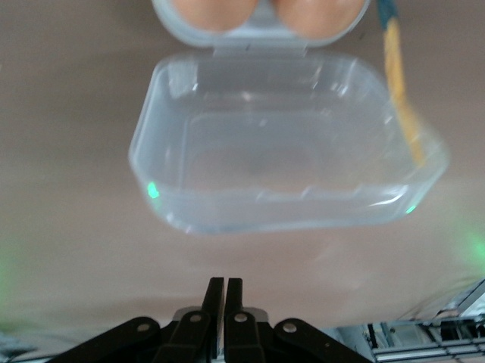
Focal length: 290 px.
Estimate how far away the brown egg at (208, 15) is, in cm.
12.4
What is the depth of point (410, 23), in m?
0.174
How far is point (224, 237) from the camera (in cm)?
33.1
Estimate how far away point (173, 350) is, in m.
0.090
